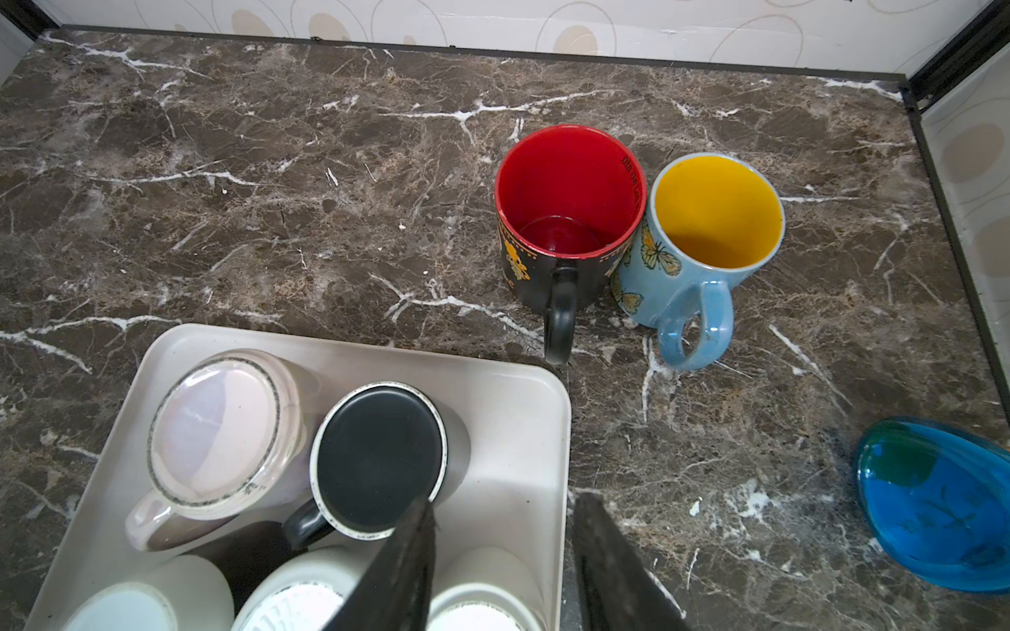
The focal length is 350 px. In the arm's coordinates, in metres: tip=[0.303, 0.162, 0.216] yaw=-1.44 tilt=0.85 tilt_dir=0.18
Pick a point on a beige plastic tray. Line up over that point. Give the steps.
Beige plastic tray: at (503, 509)
Spot straight below the gripper: (515, 479)
Error right in the picture ≈ -0.010 m
Error up in the picture ≈ -0.020 m
Picture right, in the arm's axes = (cos(yaw), sin(yaw)) = (cos(-1.44), sin(-1.44)) = (0.130, -0.991)
Picture up, in the arm's axes = (-sin(yaw), cos(yaw)) = (0.991, 0.130)
Move = error right × picture right + error up × picture up = -0.010 × (0.130, -0.991) + (-0.020) × (0.991, 0.130) = (-0.021, 0.007) m
New position = tip + move = (0.303, 0.162) + (-0.021, 0.007) = (0.282, 0.169) m
Distance to move = √((-0.021)² + 0.007²) = 0.022 m
Lined up before moving (within 0.02 m)? 0.022 ≥ 0.02, so no
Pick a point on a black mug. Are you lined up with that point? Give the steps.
Black mug: at (391, 445)
Spot straight below the gripper: (515, 479)
Error right in the picture ≈ -0.069 m
Error up in the picture ≈ 0.021 m
Picture right, in the arm's axes = (cos(yaw), sin(yaw)) = (cos(-1.44), sin(-1.44)) = (0.130, -0.991)
Picture up, in the arm's axes = (-sin(yaw), cos(yaw)) = (0.991, 0.130)
Move = error right × picture right + error up × picture up = -0.069 × (0.130, -0.991) + 0.021 × (0.991, 0.130) = (0.012, 0.071) m
New position = tip + move = (0.303, 0.162) + (0.012, 0.071) = (0.315, 0.233) m
Distance to move = √(0.012² + 0.071²) = 0.072 m
Lined up (within 0.02 m)? 0.072 ≥ 0.02, so no
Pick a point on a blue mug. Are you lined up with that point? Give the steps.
Blue mug: at (710, 233)
Spot straight below the gripper: (515, 479)
Error right in the picture ≈ 0.164 m
Error up in the picture ≈ 0.173 m
Picture right, in the arm's axes = (cos(yaw), sin(yaw)) = (cos(-1.44), sin(-1.44)) = (0.130, -0.991)
Picture up, in the arm's axes = (-sin(yaw), cos(yaw)) = (0.991, 0.130)
Move = error right × picture right + error up × picture up = 0.164 × (0.130, -0.991) + 0.173 × (0.991, 0.130) = (0.193, -0.140) m
New position = tip + move = (0.303, 0.162) + (0.193, -0.140) = (0.496, 0.022) m
Distance to move = √(0.193² + (-0.140)²) = 0.238 m
Lined up (within 0.02 m)? 0.238 ≥ 0.02, so no
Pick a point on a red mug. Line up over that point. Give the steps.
Red mug: at (569, 182)
Spot straight below the gripper: (515, 479)
Error right in the picture ≈ 0.053 m
Error up in the picture ≈ 0.222 m
Picture right, in the arm's axes = (cos(yaw), sin(yaw)) = (cos(-1.44), sin(-1.44)) = (0.130, -0.991)
Picture up, in the arm's axes = (-sin(yaw), cos(yaw)) = (0.991, 0.130)
Move = error right × picture right + error up × picture up = 0.053 × (0.130, -0.991) + 0.222 × (0.991, 0.130) = (0.227, -0.024) m
New position = tip + move = (0.303, 0.162) + (0.227, -0.024) = (0.530, 0.138) m
Distance to move = √(0.227² + (-0.024)²) = 0.228 m
Lined up before moving (within 0.02 m)? 0.228 ≥ 0.02, so no
